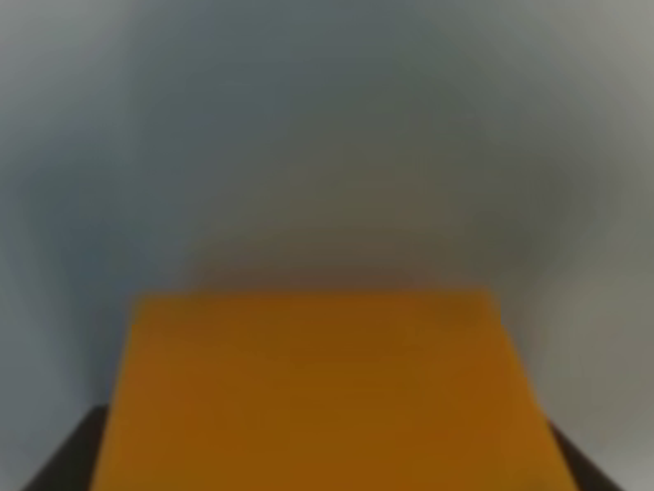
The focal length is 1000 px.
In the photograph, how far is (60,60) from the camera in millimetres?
106

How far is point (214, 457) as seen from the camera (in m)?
0.092

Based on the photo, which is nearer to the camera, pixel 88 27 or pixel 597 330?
pixel 88 27

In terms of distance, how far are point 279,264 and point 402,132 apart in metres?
0.022

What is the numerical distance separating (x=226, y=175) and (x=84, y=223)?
0.017 metres

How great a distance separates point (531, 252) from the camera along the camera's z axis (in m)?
0.121

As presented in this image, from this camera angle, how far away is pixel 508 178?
0.117 m

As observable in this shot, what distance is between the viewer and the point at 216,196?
0.375 ft

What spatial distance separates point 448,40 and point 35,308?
0.188 ft

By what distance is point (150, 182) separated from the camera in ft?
0.370

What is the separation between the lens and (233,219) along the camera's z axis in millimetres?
116

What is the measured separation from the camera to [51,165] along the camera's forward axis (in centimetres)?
11.1

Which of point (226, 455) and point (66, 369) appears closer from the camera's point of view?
point (226, 455)

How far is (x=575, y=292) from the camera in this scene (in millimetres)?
124

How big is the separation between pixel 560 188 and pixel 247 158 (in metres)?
0.037

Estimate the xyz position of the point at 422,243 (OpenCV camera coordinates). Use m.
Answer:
(0.011, 0.000, 0.119)

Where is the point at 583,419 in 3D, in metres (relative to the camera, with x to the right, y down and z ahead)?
(0.033, 0.022, 0.133)

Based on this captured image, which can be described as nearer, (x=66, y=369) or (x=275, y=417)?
(x=275, y=417)

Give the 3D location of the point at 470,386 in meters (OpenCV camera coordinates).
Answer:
(0.015, 0.014, 0.104)
